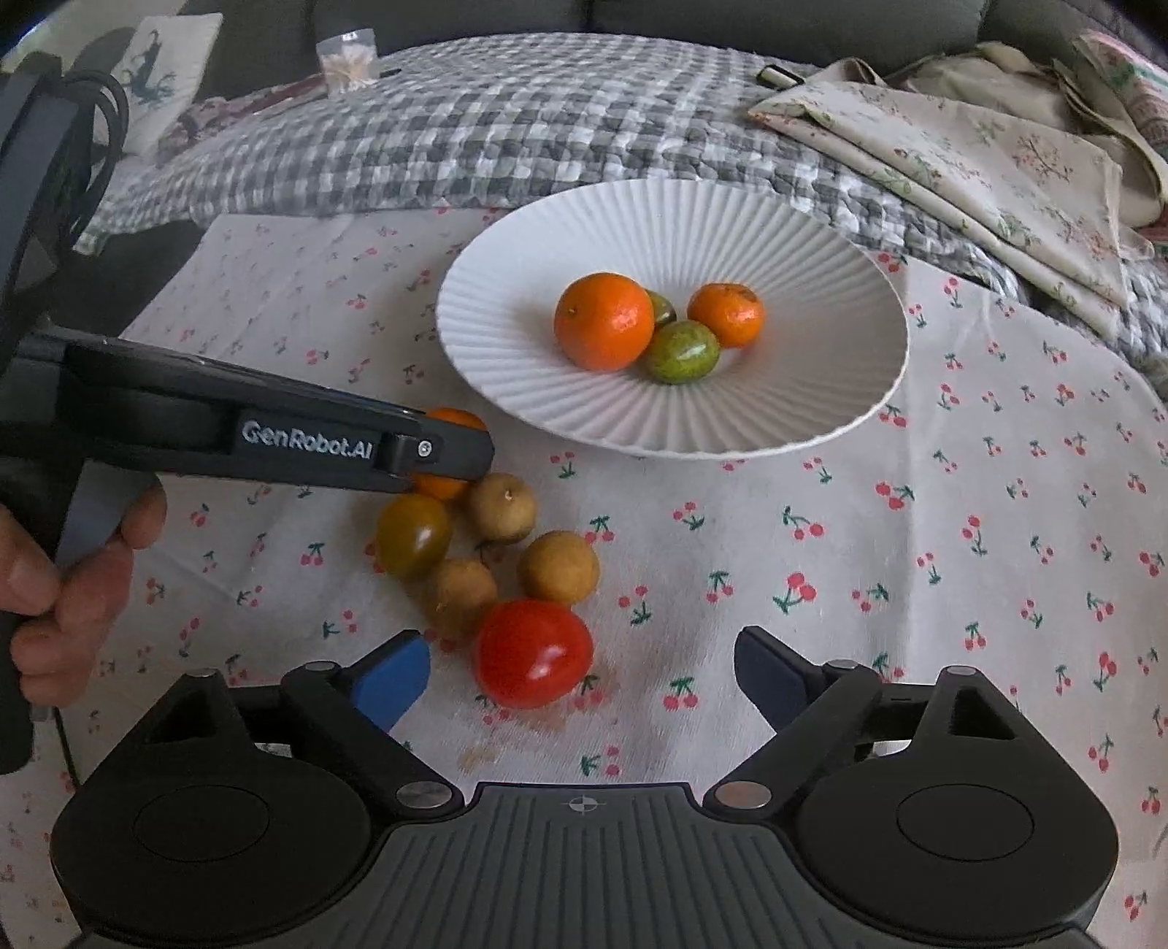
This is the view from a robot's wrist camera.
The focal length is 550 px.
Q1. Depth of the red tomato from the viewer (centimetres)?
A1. 15.3 cm

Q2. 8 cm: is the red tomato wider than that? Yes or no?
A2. no

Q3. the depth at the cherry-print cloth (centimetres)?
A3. 17.5 cm

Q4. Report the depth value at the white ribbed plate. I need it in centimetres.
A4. 18.4 cm

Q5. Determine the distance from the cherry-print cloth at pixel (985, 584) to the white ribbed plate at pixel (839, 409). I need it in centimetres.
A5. 9.6 cm

